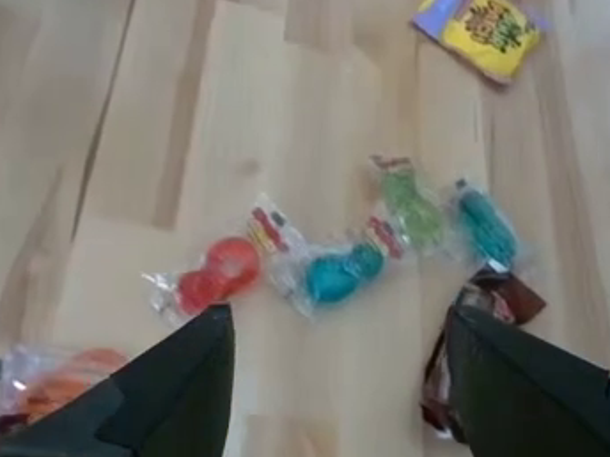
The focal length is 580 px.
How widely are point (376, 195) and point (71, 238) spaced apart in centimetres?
16.0

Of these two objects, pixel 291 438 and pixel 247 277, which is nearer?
pixel 291 438

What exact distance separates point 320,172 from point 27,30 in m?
0.17

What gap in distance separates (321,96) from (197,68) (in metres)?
0.07

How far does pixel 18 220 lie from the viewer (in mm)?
256

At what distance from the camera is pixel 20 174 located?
265mm

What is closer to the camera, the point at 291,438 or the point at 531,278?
the point at 291,438

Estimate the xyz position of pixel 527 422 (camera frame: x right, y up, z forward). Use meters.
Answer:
(0.030, -0.026, 0.077)

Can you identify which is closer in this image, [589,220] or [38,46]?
[38,46]

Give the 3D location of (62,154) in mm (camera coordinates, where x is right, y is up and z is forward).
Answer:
(-117, 36, 275)

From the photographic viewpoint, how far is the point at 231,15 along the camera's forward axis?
1.117 ft

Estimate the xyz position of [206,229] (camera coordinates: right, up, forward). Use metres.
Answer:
(-0.049, 0.000, 0.283)

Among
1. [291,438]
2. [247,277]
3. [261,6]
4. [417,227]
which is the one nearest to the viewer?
[291,438]

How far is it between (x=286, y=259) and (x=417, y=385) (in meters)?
0.09

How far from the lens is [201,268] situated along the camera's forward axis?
0.896 feet

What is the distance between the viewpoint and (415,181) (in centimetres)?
32.6

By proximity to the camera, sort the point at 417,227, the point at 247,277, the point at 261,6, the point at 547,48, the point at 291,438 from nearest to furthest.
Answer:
the point at 291,438 < the point at 247,277 < the point at 417,227 < the point at 261,6 < the point at 547,48

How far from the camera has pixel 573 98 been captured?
0.41 meters

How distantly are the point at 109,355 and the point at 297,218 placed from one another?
0.11 m

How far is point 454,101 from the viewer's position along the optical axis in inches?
14.49

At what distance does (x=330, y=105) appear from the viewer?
0.34 m

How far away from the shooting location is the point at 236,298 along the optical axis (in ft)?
0.90
